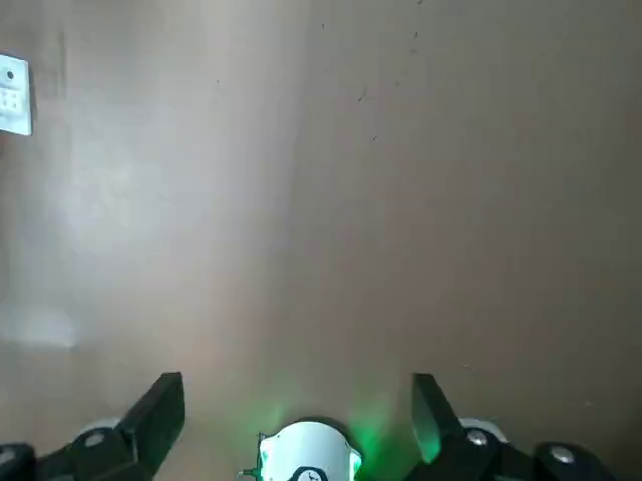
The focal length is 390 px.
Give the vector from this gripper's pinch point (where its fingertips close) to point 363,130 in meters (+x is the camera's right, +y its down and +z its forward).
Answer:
(0.065, -0.208, 0.376)

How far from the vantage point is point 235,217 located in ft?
1.910

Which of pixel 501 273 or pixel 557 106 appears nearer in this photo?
pixel 557 106

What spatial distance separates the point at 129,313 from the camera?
2.117 feet

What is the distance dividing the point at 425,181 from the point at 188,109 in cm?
34.6

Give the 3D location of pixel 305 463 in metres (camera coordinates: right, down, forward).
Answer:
(-0.028, 0.362, 0.631)

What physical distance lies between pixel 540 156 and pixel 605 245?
0.174m

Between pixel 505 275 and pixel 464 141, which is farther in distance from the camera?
pixel 505 275

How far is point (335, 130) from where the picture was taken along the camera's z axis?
53.3 cm

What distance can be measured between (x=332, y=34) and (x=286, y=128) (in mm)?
133

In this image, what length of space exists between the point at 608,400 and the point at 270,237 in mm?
636

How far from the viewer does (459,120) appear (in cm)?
52.1

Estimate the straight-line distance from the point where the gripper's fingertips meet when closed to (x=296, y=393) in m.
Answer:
0.570

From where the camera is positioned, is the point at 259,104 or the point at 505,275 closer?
the point at 259,104

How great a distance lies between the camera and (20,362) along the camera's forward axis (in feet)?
2.267

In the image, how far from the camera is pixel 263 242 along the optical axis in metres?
0.592

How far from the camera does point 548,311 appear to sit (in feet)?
2.001

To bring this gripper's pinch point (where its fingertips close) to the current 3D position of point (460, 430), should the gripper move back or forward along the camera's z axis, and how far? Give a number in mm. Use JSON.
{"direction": "back", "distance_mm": 53}

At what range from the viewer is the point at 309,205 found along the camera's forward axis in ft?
1.872

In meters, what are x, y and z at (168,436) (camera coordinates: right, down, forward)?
(-0.051, 0.065, 0.128)

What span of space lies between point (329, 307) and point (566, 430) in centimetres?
48.4

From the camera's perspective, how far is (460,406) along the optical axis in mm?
677

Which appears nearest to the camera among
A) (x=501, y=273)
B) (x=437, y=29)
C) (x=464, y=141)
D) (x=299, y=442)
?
(x=437, y=29)

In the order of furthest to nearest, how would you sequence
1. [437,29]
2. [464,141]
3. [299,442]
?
[299,442], [464,141], [437,29]

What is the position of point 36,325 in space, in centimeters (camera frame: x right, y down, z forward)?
(-49.2, 14.3, 66.3)

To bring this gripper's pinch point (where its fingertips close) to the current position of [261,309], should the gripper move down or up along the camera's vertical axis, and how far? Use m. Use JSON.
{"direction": "down", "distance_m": 0.054}

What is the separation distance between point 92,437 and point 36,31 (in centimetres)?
61.4
